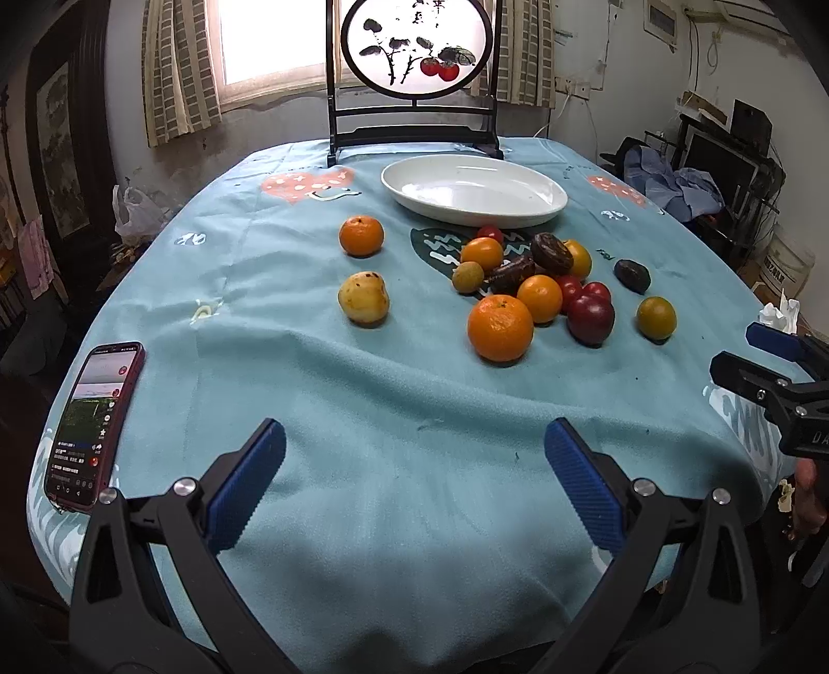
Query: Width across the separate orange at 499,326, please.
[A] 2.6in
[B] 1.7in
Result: [B]
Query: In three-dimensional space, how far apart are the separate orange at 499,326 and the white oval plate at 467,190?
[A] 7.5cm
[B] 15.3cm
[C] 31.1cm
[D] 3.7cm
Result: [C]
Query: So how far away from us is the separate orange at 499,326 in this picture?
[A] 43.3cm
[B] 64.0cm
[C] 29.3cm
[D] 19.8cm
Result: [D]
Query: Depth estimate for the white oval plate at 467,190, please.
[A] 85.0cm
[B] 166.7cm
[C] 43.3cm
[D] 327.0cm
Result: [C]
